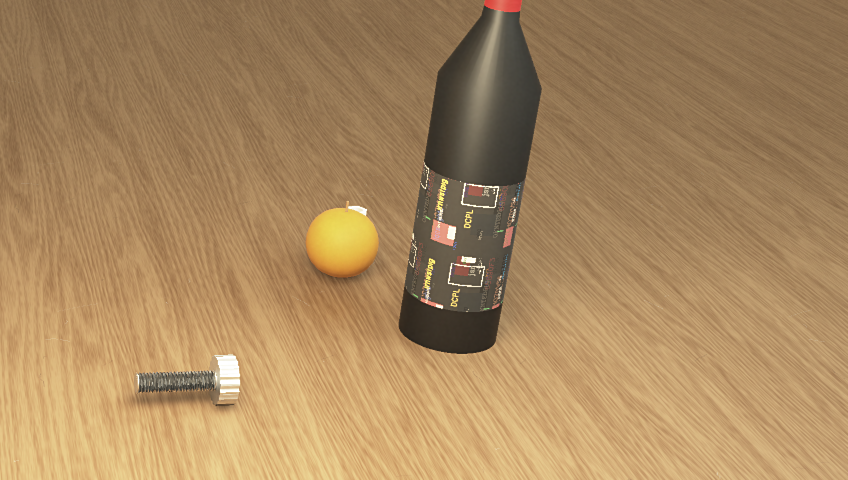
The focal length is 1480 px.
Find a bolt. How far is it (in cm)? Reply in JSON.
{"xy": [212, 380], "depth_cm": 111.9}
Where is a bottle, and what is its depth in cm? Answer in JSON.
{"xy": [471, 186], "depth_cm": 122.1}
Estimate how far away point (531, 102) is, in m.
1.212
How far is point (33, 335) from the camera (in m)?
1.191
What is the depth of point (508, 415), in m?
1.184
